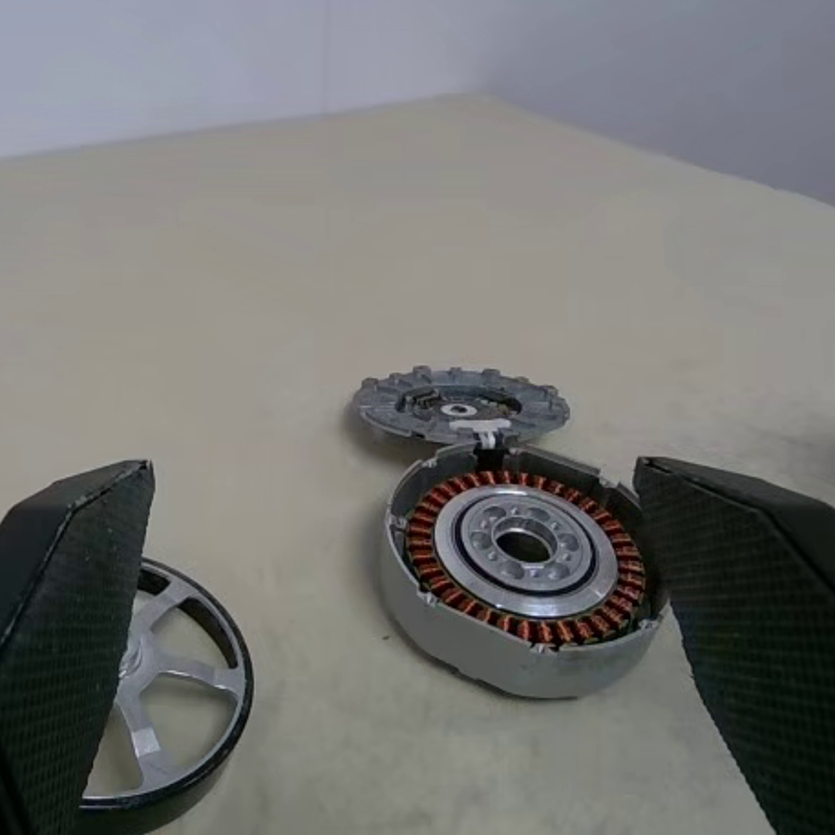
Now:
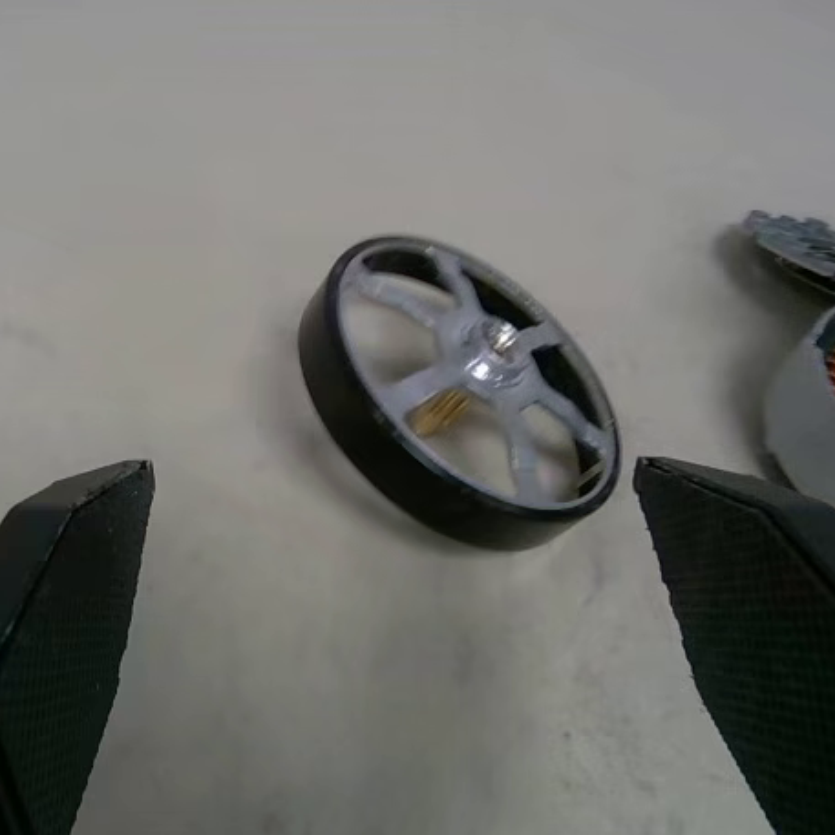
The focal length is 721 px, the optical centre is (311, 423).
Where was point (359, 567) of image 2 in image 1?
out of view
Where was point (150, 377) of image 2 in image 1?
out of view
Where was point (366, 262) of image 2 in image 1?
out of view
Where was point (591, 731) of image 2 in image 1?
out of view
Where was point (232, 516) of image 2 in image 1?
out of view
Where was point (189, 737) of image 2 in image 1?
out of view
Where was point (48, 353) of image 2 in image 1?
out of view
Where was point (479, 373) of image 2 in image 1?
hidden
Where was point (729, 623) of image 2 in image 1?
on the gripper
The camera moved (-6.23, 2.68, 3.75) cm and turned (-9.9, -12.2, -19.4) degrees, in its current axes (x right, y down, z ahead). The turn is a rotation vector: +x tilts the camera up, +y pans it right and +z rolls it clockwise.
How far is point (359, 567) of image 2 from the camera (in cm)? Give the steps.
In image 1: out of view, so can't triangulate
Estimated depth ≈ 14.4 cm
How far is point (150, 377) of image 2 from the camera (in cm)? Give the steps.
In image 1: out of view, so can't triangulate
Estimated depth ≈ 15.6 cm
